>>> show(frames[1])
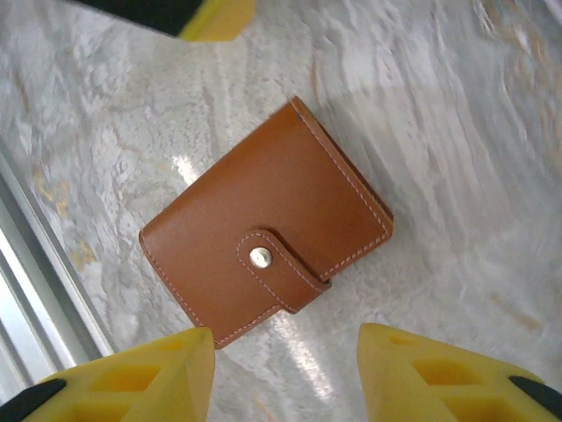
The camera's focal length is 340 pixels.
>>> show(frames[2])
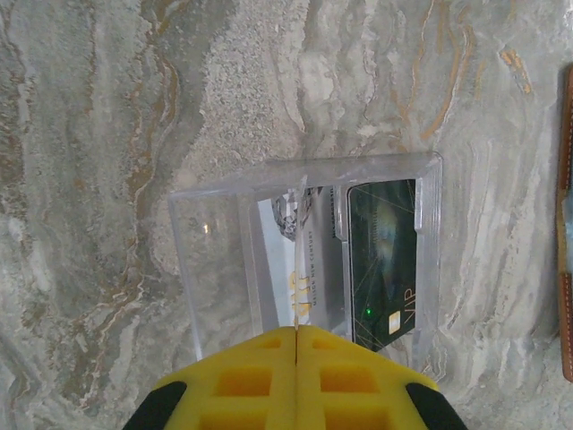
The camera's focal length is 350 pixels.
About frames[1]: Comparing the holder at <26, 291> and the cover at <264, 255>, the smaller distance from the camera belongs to the cover.
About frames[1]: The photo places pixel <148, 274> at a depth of 19.6 cm.
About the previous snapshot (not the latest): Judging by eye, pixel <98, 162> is 20.1 cm from the camera.
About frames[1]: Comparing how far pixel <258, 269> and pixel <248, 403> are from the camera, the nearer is pixel <258, 269>.
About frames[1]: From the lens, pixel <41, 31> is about 20.6 cm away.
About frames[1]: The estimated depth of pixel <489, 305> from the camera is 14.9 cm.
